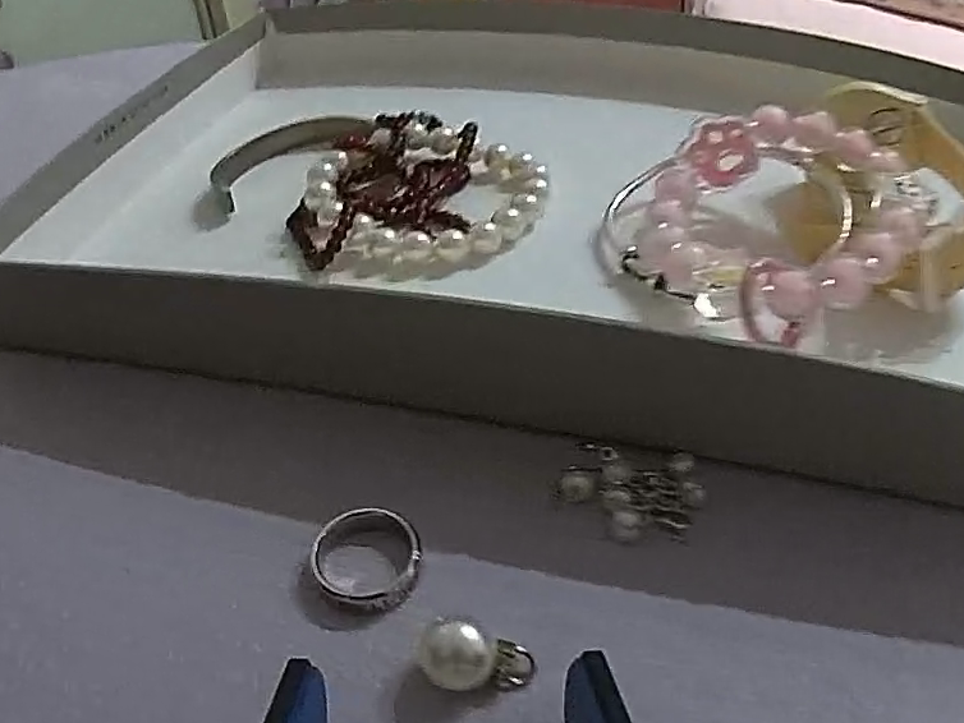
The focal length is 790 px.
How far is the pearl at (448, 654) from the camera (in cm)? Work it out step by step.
Physical span ~ 1.4 cm
Endpoints: (416, 654), (496, 654)
Span in the image = 496 - 416 = 80 px
Distance from the camera = focal length * physical span / span in the image = 790 * 1.4 / 80 = 13.8 cm
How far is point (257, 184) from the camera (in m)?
0.257
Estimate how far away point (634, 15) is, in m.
0.272
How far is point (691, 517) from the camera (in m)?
0.153
